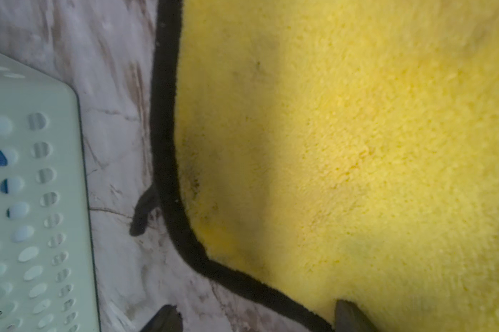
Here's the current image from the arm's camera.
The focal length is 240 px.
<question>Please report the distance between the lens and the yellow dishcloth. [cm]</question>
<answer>7.0 centimeters</answer>
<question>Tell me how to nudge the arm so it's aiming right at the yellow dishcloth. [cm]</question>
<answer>3.8 centimeters to the right, then 7.5 centimeters up</answer>
